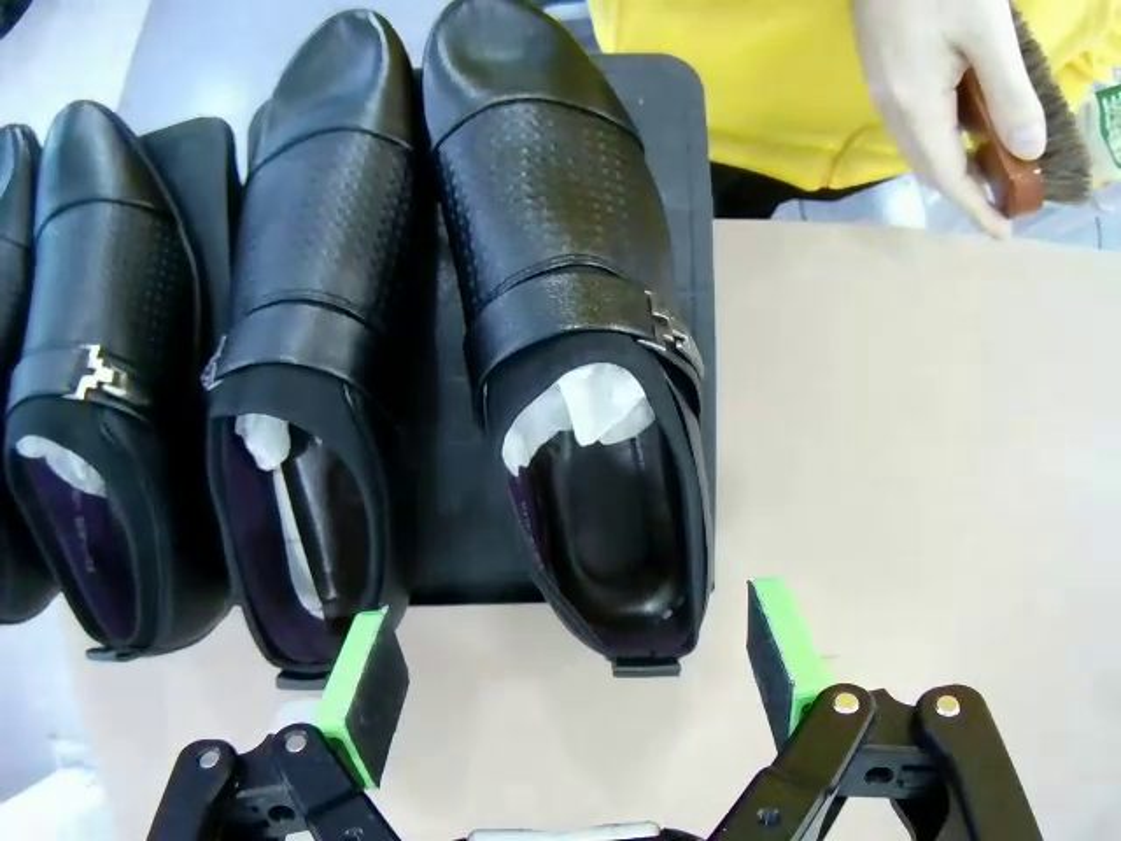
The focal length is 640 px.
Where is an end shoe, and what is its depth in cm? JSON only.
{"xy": [570, 335], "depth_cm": 18.1}
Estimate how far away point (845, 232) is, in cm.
36.6
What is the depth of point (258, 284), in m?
0.20
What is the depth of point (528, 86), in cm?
20.9
